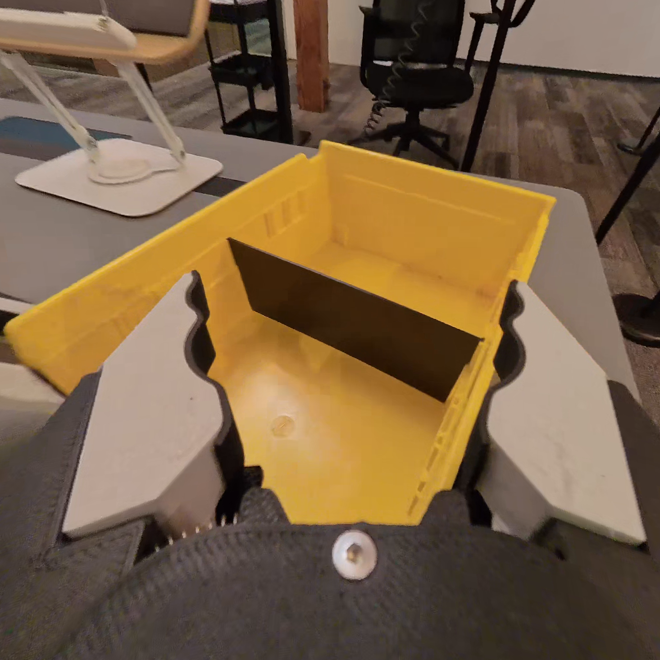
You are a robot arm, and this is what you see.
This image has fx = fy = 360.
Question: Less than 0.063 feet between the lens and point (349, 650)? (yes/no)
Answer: no

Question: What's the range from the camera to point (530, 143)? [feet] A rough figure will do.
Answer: 7 feet

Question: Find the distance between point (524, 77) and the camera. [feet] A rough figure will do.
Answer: 11 feet

